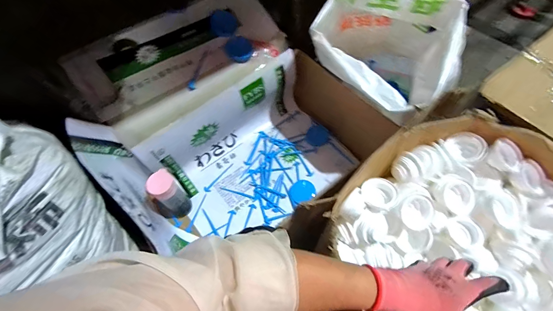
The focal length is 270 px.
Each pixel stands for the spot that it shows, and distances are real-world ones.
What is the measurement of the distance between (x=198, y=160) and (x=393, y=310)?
2.470ft

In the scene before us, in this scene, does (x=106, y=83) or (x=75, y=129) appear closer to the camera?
(x=75, y=129)

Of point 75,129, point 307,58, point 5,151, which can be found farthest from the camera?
point 307,58

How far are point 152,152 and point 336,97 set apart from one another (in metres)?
0.610

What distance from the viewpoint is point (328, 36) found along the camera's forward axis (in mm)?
892

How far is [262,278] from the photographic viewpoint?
289 mm

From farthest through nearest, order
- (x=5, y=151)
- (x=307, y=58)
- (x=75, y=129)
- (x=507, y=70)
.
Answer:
(x=307, y=58) → (x=507, y=70) → (x=75, y=129) → (x=5, y=151)

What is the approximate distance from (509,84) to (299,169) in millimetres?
598

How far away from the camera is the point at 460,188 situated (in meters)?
0.576

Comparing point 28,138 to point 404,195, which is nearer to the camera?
point 28,138

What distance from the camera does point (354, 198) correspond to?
52.6 centimetres

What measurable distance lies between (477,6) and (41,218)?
185.1 cm

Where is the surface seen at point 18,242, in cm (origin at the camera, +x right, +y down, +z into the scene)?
(-38.3, 13.0, 39.9)

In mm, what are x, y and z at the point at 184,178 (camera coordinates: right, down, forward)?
(-306, 76, 893)

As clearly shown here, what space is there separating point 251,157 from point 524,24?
1415mm

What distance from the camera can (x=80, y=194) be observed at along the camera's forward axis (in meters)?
0.493

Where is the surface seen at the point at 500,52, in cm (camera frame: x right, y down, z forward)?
(100.1, -46.0, 120.3)

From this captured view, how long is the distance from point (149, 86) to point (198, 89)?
122mm

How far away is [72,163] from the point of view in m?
0.496

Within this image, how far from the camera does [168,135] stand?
0.744m

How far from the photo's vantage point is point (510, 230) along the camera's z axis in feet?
1.806

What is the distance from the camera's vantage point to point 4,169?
39.3cm

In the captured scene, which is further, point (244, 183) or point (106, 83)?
point (244, 183)
